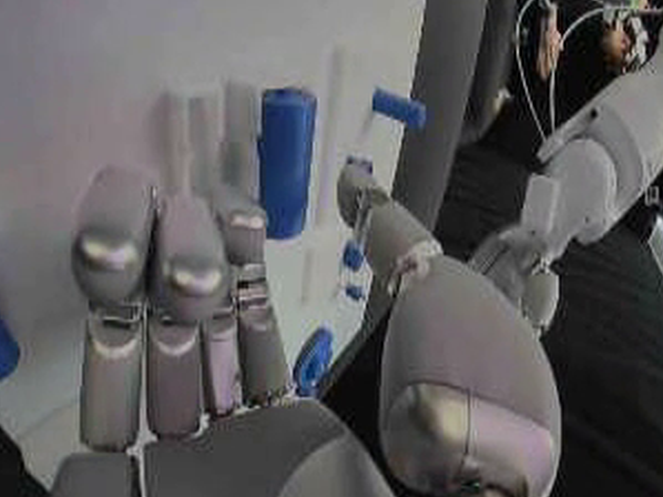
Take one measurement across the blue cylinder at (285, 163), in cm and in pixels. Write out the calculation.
Physical span ≈ 2.5 cm
Edge pixels: (261, 162), (312, 166)
Span in the image = √((312 − 261)² + (166 − 162)²) = 51 px
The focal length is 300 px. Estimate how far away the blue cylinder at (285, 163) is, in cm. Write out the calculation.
Depth = focal length × physical span / span in the image = 300 × 2.5 / 51 = 14.7 cm
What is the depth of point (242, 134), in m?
0.15
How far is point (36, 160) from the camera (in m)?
0.08
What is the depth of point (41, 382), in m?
0.10
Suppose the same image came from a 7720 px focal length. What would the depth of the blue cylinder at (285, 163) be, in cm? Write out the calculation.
Depth = focal length × physical span / span in the image = 7720 × 2.5 / 51 = 378.4 cm
